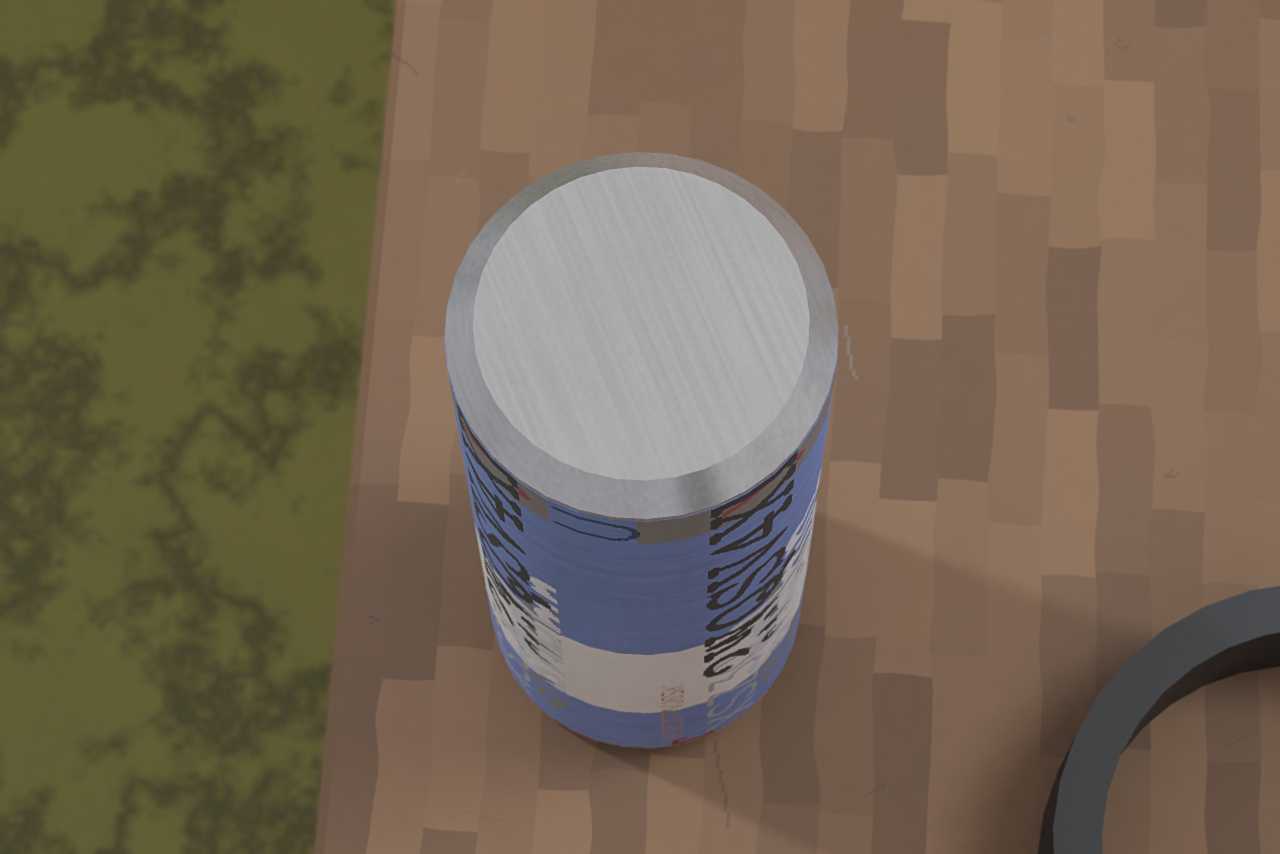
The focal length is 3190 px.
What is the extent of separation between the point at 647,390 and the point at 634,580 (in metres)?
0.036

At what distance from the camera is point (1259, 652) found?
0.536 m

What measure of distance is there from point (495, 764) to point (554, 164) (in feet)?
0.367

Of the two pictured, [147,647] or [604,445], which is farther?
[147,647]

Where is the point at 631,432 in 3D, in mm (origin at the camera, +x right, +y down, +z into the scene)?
(-1, 1, 421)

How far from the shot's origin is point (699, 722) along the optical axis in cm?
52.9

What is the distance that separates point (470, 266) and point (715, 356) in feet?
0.118

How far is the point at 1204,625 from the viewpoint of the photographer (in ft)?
1.725

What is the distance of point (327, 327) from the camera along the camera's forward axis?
1.343 metres

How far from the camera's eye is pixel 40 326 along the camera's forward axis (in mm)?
1344

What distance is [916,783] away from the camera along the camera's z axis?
1.777 feet

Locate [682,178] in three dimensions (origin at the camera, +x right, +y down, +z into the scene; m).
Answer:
(0.006, -0.034, 0.433)

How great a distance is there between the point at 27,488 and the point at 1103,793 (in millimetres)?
869

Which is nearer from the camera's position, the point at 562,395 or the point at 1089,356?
the point at 562,395

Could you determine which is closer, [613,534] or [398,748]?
[613,534]

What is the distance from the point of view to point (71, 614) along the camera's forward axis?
1.302 m

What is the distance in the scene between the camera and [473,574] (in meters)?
0.555

